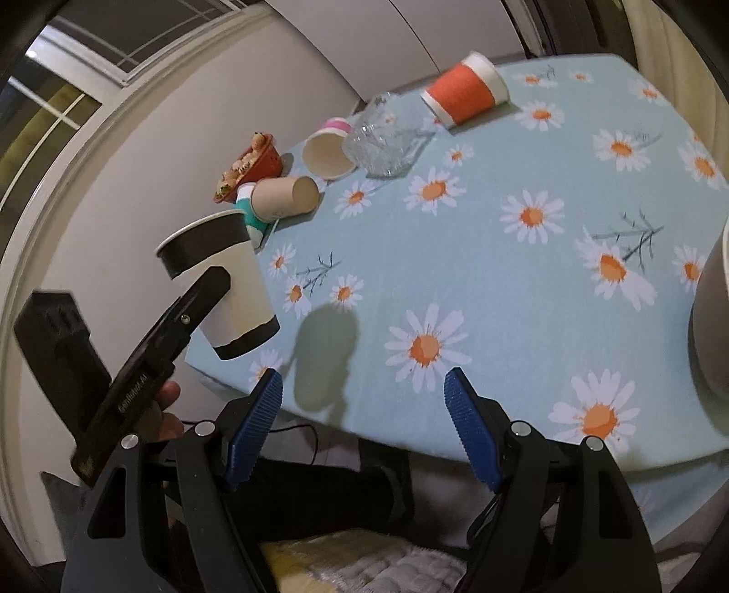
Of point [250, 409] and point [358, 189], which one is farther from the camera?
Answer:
Point [358, 189] is further away.
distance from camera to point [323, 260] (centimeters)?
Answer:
About 30.9 cm.
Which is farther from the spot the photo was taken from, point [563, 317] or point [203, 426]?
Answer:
I think point [563, 317].
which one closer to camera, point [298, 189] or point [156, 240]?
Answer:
It looks like point [298, 189] is nearer.
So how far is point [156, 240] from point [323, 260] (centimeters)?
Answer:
~62.4 cm
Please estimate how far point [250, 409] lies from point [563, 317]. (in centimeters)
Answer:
Approximately 17.8 cm.
